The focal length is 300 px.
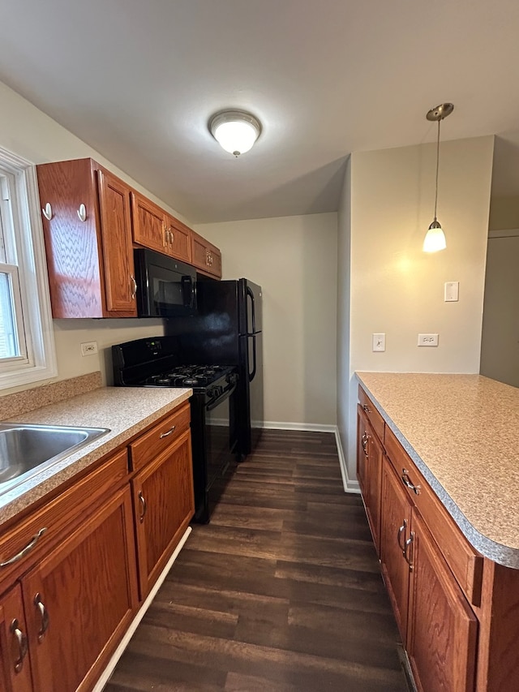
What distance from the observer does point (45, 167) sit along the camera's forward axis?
1513mm

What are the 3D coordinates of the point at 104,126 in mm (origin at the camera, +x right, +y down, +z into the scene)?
(-885, -1248, 1686)

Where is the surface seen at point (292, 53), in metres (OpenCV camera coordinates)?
(0.14, -1.23, 1.24)

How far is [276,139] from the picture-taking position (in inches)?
71.8

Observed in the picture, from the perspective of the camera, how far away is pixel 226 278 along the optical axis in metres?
3.40

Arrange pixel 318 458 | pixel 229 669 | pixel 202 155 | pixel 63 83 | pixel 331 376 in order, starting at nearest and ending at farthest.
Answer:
pixel 229 669, pixel 63 83, pixel 202 155, pixel 318 458, pixel 331 376

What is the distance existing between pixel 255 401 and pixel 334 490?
125cm

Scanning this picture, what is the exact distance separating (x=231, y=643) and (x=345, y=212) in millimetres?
2658

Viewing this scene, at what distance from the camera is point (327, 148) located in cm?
193

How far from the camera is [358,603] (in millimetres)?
1377

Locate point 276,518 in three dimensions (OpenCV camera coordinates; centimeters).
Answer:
(11, 114, 196)

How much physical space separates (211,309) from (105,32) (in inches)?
69.0

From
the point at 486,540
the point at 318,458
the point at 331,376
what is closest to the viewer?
the point at 486,540

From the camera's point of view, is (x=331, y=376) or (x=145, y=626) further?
(x=331, y=376)

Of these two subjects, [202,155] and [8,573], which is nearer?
[8,573]

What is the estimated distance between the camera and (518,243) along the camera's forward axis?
2783mm

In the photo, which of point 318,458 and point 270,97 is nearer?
point 270,97

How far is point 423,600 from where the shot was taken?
0.89m

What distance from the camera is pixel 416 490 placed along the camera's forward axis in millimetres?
954

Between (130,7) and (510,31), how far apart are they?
143 cm

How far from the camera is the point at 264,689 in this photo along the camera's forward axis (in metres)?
1.07

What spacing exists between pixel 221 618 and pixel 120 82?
2489mm

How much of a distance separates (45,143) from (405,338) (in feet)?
8.00
